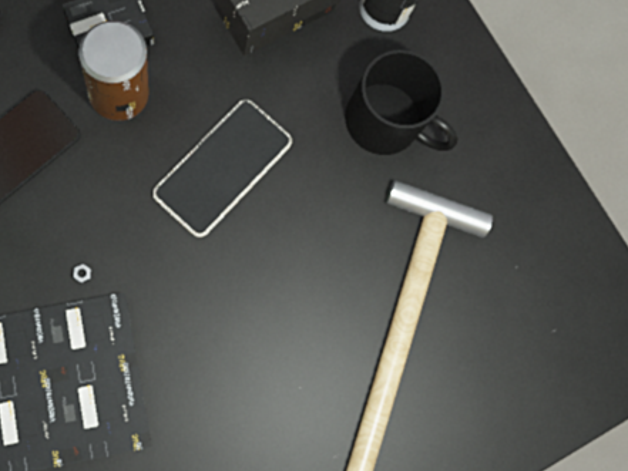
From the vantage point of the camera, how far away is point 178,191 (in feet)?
3.183

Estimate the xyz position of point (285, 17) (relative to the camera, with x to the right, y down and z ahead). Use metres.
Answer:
(-0.030, -0.236, 0.982)

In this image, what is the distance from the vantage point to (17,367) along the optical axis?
0.901m

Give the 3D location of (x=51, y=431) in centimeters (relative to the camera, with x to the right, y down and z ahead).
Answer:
(-25.9, 19.5, 89.4)

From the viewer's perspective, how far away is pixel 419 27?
1063mm

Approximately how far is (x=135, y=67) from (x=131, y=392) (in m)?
0.324

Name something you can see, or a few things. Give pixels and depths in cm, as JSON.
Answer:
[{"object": "phone", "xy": [222, 168], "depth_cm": 98.3}, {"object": "mug", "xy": [399, 101], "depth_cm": 103.5}]

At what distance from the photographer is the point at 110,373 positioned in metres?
0.915

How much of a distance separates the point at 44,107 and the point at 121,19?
0.129 metres

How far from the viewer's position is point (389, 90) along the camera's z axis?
1.036 m

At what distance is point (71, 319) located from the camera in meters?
0.919

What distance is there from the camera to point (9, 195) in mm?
943

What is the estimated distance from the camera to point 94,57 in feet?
2.848
